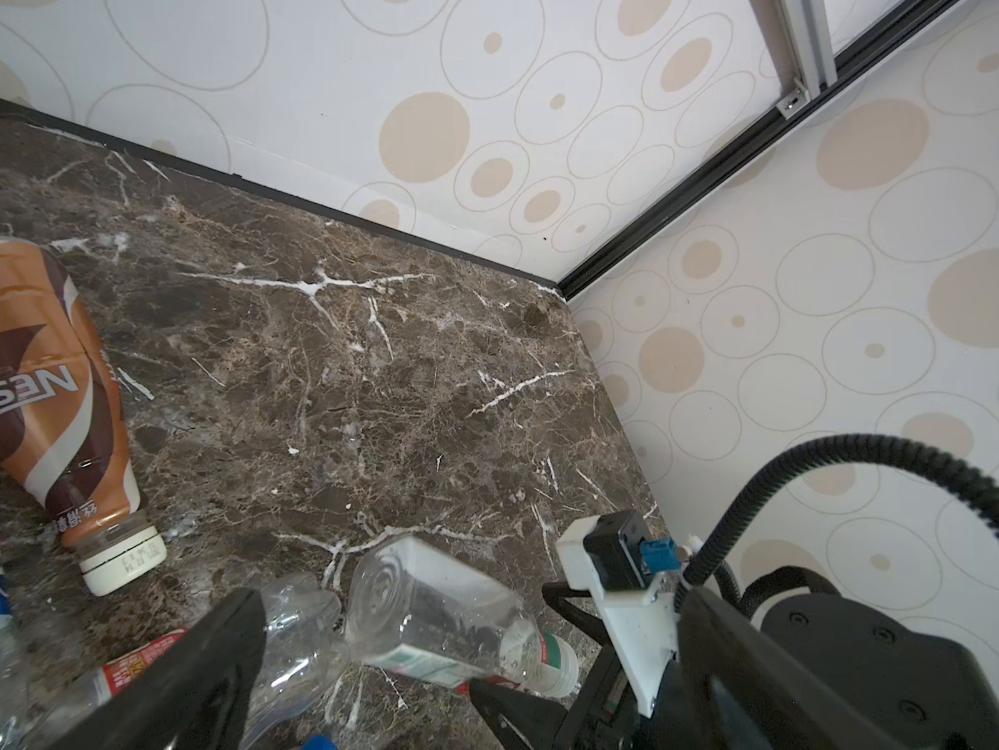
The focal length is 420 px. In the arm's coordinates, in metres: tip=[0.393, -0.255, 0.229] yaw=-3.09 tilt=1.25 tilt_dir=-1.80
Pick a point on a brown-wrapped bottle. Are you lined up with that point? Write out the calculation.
Brown-wrapped bottle: at (25, 389)
Going straight down, the gripper lands at: (199, 689)
Gap right in the picture ≈ -0.120 m
Gap up in the picture ≈ 0.094 m
Picture right, in the arm's axes = (cos(yaw), sin(yaw)) = (cos(-3.09), sin(-3.09)) = (-0.999, -0.052)
Picture up, in the arm's axes = (-sin(yaw), cos(yaw)) = (0.052, -0.999)
Move = gap right × picture right + gap up × picture up = -0.120 × (-0.999, -0.052) + 0.094 × (0.052, -0.999) = (0.125, -0.088) m
Goal = tip + move = (0.393, -0.255) + (0.125, -0.088) = (0.518, -0.343) m
Length of the move = √(0.125² + (-0.088)²) = 0.153 m
Lined up (within 0.02 m)? 0.153 ≥ 0.02, so no
